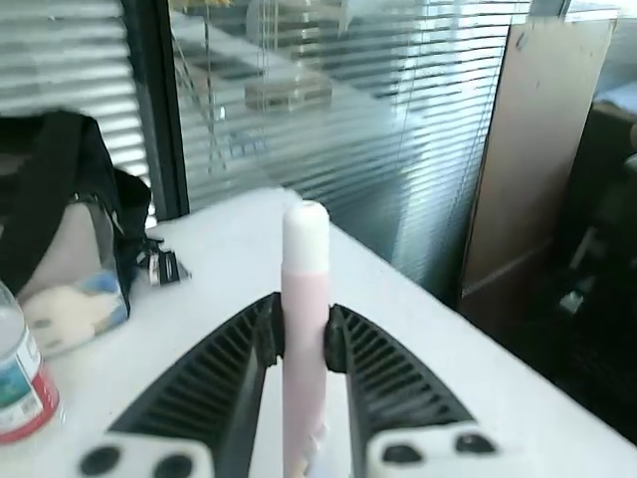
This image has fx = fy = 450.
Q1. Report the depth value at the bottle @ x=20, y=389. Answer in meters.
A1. That's 0.321 meters.

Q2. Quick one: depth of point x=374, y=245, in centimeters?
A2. 100.6 centimeters.

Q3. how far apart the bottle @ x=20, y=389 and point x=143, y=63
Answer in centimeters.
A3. About 35.3 centimeters, straight-line.

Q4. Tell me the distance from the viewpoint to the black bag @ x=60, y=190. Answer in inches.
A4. Maybe 13.8 inches.

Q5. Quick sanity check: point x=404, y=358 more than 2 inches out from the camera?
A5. Yes.

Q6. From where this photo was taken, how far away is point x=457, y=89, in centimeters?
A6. Somewhere near 90.3 centimeters.

